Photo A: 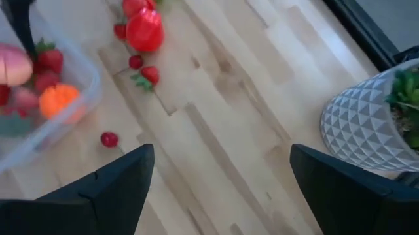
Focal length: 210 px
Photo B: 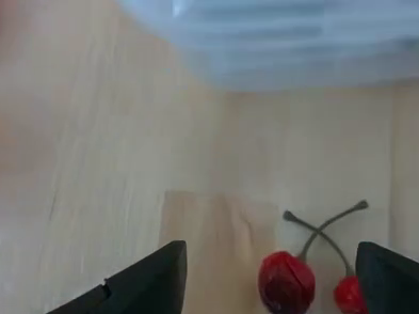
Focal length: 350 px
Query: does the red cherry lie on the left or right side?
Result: Right.
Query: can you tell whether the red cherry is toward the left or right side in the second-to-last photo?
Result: Left.
